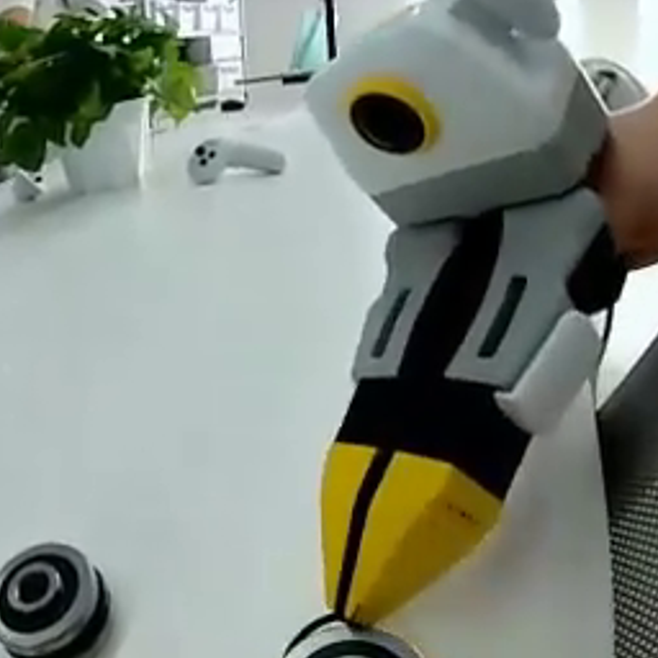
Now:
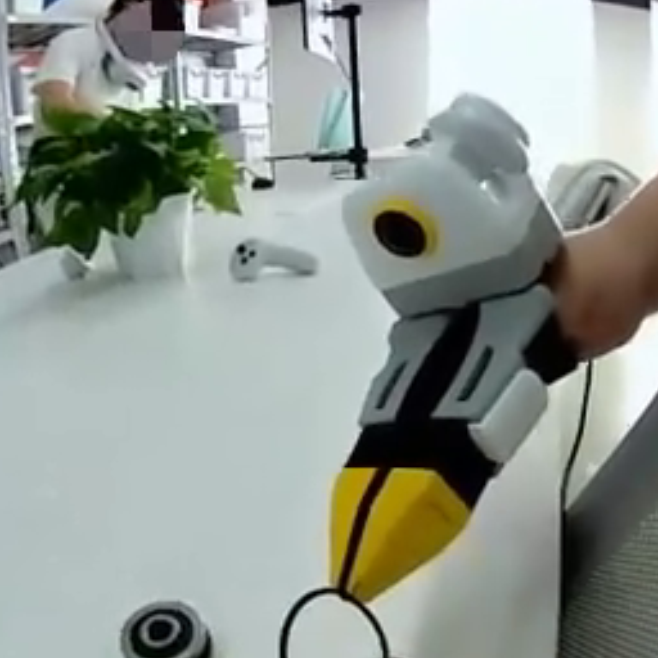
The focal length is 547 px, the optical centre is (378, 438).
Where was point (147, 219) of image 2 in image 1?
[97, 127]
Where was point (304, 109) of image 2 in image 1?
[277, 35]
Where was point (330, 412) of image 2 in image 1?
[289, 304]
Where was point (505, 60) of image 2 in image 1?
out of view
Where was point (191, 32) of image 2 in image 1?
out of view
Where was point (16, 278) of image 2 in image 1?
out of view
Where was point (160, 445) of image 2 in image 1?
[84, 354]
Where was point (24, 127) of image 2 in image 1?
out of view
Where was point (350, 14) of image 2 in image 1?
out of view
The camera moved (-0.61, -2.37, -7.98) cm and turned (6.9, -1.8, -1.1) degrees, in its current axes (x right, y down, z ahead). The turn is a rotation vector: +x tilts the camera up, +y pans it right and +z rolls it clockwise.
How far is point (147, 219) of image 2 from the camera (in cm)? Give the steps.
Match in image 1: (97, 127)
Lens distortion: too large to triangulate
Depth ≈ 72.2 cm
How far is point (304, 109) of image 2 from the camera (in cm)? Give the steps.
Match in image 1: (277, 35)
Lens distortion: too large to triangulate
Depth ≈ 440.4 cm
